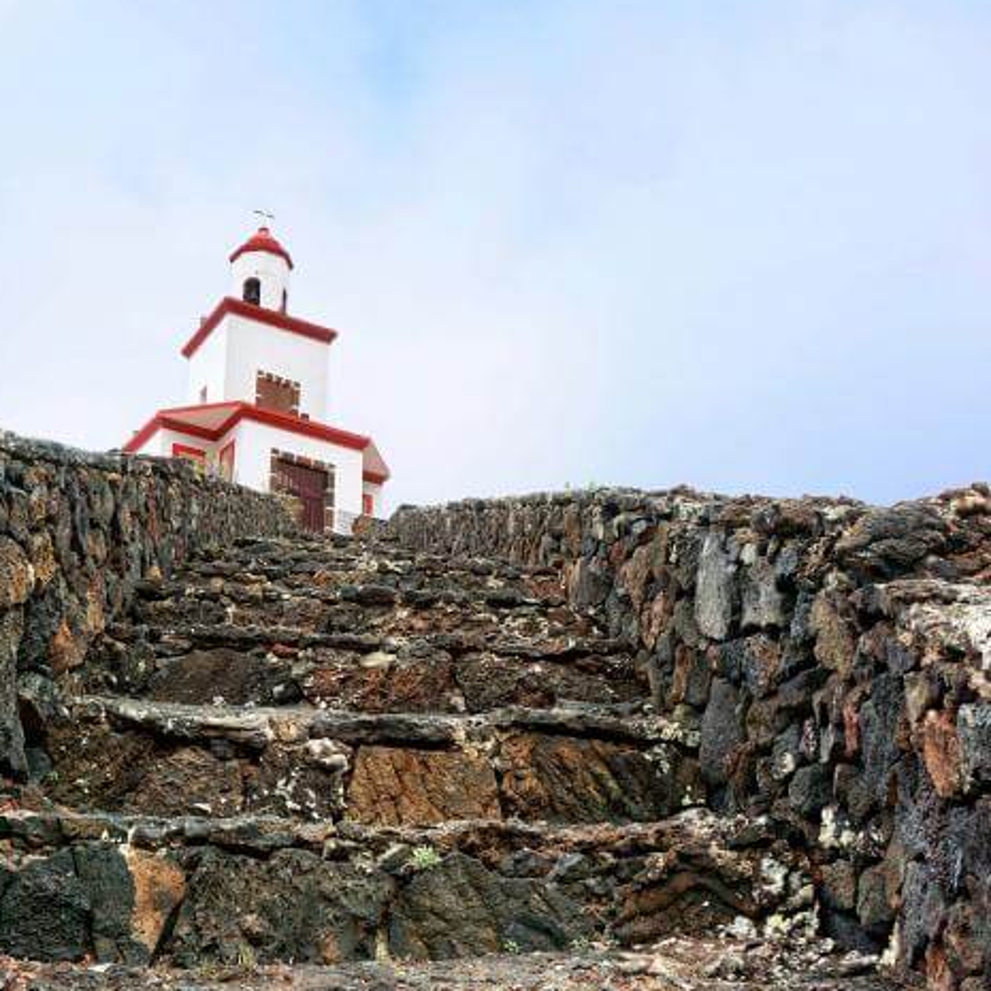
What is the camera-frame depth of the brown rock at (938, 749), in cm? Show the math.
Edges: (934, 710), (944, 798)
True size parallel to the image plane ~ 27.2 cm
Size in the image = sqrt((944 - 934)**2 + (798 - 710)**2) = 89 px
Focal length ~ 1110 px
Depth = focal length * true size / size in the image = 1110 * 27.2 / 89 = 339.2 cm
